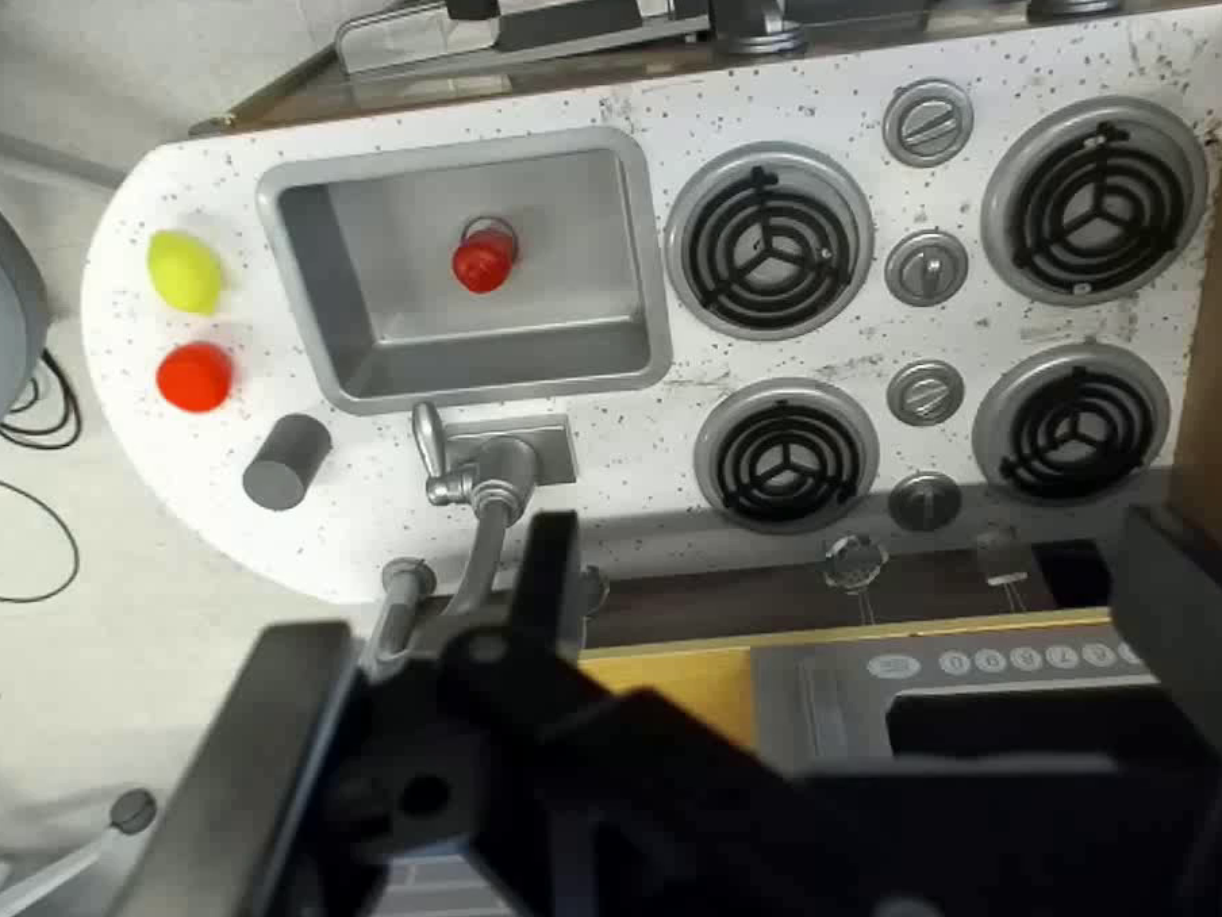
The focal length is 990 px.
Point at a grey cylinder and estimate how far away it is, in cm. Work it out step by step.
Pixel: (285, 461)
Opposite edges: (260, 505), (315, 419)
Size in the image = sqrt((315 - 260)**2 + (505 - 419)**2) = 102 px
True size ~ 7.2 cm
Distance = focal length * true size / size in the image = 990 * 7.2 / 102 = 69.9 cm
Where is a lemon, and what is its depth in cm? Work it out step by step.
Pixel: (185, 271)
Opposite edges: (185, 231), (185, 311)
Size in the image = 311 - 231 = 80 px
True size ~ 5.0 cm
Distance = focal length * true size / size in the image = 990 * 5.0 / 80 = 61.9 cm
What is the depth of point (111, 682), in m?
1.653
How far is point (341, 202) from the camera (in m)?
0.691
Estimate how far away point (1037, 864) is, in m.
0.084
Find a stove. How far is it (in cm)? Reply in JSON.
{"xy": [877, 336], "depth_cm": 66.5}
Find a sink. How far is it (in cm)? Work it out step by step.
Pixel: (644, 271)
Opposite edges: (288, 296), (659, 252)
Size in the image = sqrt((659 - 288)**2 + (296 - 252)**2) = 374 px
True size ~ 24.9 cm
Distance = focal length * true size / size in the image = 990 * 24.9 / 374 = 65.9 cm
